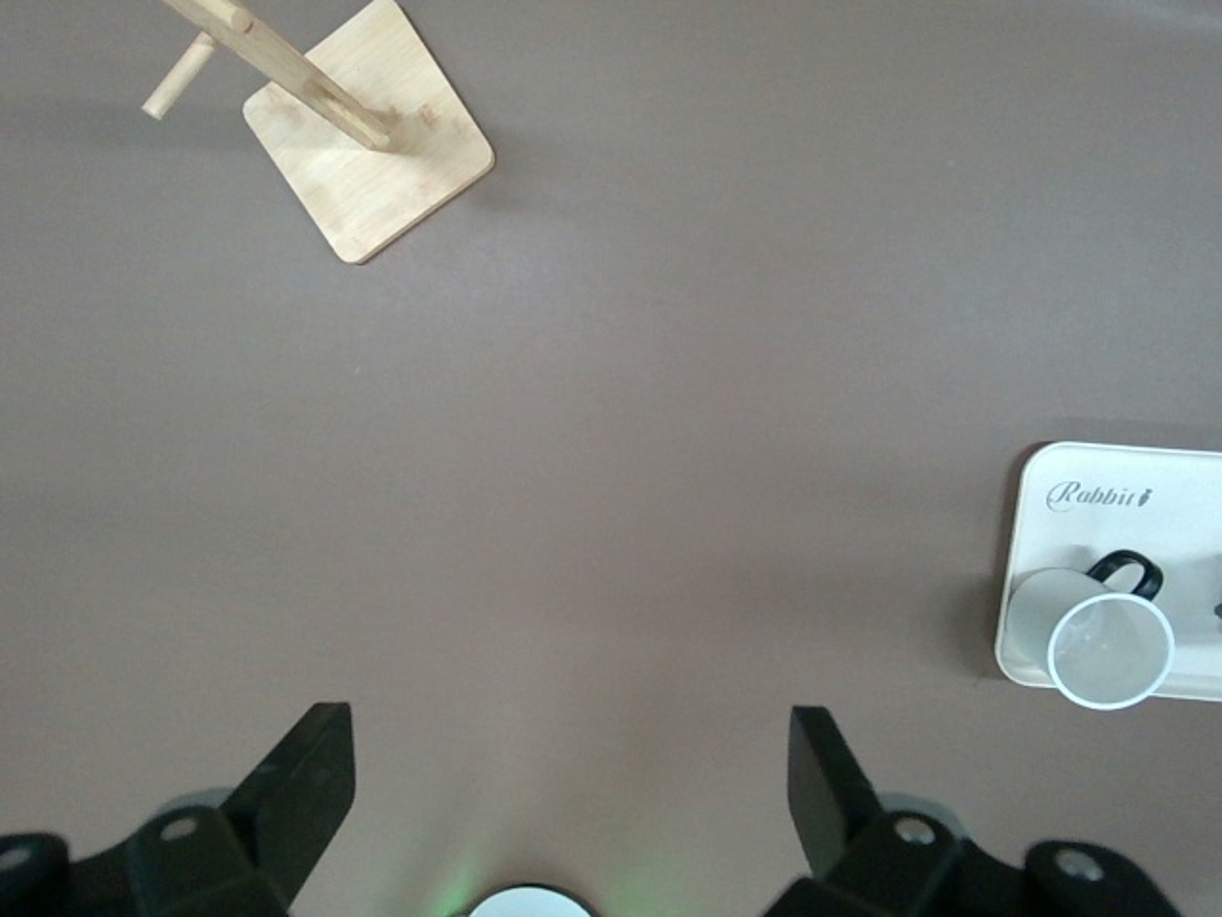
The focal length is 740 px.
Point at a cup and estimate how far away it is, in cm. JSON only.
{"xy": [1100, 640], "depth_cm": 65.0}
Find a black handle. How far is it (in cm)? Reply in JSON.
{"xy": [1152, 574], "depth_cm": 61.5}
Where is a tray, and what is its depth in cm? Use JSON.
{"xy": [1093, 497], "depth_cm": 63.8}
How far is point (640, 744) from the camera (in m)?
0.694
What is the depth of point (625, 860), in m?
0.713
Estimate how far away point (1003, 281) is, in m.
0.617
